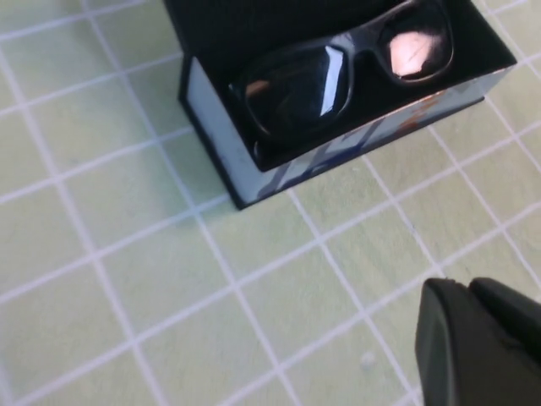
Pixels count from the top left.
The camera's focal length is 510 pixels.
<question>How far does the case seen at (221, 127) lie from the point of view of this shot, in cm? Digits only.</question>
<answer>22.9</answer>
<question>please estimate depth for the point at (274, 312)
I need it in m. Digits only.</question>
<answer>0.231</answer>
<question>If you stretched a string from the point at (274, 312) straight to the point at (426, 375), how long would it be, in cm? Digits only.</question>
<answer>12.8</answer>
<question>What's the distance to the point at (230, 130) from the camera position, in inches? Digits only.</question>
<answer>8.8</answer>
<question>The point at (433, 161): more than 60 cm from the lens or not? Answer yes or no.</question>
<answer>No</answer>
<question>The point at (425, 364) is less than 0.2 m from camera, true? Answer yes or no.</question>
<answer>Yes</answer>
